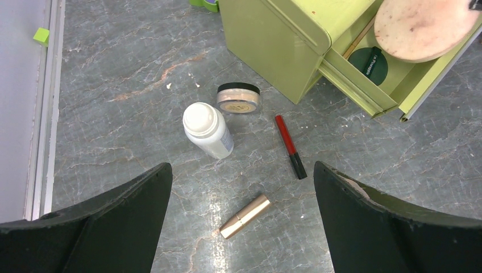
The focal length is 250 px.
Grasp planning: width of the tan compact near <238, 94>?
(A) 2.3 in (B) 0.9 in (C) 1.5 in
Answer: (A)
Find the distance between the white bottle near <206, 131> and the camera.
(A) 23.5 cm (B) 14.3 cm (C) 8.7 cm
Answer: (A)
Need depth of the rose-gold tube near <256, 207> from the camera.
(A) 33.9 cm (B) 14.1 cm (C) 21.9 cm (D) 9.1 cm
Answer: (A)
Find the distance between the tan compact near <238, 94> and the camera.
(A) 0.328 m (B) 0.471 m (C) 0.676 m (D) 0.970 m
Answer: (A)
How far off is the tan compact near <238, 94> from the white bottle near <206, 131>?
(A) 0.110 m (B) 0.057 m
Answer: (A)
